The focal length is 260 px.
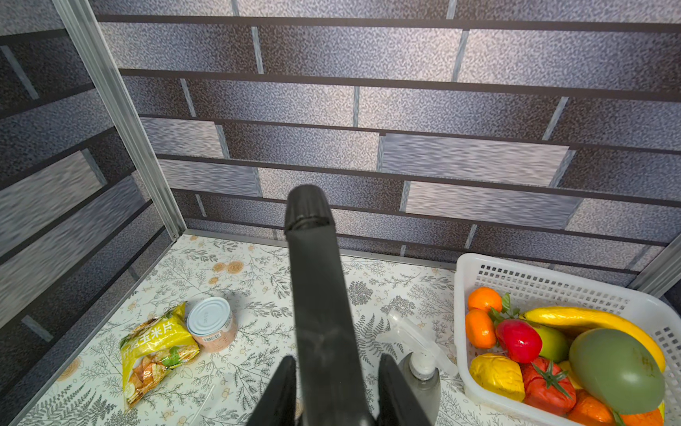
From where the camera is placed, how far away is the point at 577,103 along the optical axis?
1.531 feet

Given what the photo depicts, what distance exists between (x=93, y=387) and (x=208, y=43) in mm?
600

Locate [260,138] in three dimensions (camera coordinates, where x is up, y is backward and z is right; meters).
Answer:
(0.152, -0.584, -0.177)

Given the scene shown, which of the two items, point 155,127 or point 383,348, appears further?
point 155,127

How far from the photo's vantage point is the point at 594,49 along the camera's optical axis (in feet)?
1.39

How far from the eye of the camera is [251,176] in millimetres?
645

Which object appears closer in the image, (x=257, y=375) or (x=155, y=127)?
(x=257, y=375)

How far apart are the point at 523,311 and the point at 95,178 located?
36.53 inches

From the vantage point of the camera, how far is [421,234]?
2.194ft

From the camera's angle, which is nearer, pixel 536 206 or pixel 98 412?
pixel 98 412

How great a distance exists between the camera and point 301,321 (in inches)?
2.86

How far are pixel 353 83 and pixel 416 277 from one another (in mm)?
422

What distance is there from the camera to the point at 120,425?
0.40 meters

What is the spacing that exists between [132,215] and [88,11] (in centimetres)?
38.6

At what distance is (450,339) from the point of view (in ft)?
1.69

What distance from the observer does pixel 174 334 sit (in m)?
0.47

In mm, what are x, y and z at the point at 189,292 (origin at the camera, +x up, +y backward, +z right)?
(-169, -584, -341)

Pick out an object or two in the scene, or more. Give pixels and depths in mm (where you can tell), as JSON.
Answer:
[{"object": "white nozzle", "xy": [411, 341], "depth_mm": 313}, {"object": "fruit basket", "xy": [567, 292], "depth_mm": 514}, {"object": "black nozzle", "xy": [317, 293]}]
